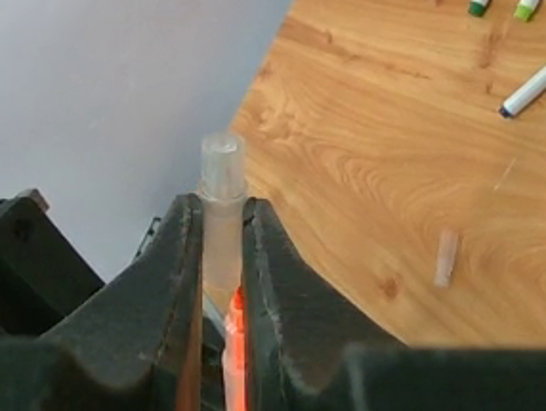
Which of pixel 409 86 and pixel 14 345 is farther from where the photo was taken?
pixel 409 86

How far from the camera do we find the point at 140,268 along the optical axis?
10.6 centimetres

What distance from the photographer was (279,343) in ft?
0.264

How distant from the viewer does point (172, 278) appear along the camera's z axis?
102mm

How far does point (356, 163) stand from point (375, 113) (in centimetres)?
4.1

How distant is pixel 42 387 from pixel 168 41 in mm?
777

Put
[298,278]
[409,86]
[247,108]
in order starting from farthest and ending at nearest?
[247,108]
[409,86]
[298,278]

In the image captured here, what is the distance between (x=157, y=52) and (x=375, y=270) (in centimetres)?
39.3

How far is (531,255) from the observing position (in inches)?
15.89

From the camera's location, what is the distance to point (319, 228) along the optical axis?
0.577 metres

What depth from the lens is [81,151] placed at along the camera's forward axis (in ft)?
2.588

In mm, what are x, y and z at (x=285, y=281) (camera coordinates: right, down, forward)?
(2, 10, 101)

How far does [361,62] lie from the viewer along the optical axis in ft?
1.997

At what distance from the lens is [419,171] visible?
0.502 m

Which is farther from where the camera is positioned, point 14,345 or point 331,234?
point 331,234

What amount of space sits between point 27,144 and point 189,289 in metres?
0.714

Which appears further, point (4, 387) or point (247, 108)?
point (247, 108)

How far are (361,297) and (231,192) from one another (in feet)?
1.244

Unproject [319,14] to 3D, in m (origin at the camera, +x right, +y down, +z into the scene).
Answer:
(0.045, -0.183, 0.700)

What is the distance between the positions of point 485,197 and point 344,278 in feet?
0.417

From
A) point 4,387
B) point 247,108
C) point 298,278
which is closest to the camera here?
point 4,387

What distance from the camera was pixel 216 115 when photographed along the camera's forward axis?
0.831 metres

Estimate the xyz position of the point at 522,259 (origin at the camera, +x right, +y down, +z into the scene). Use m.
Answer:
(0.132, 0.027, 0.407)
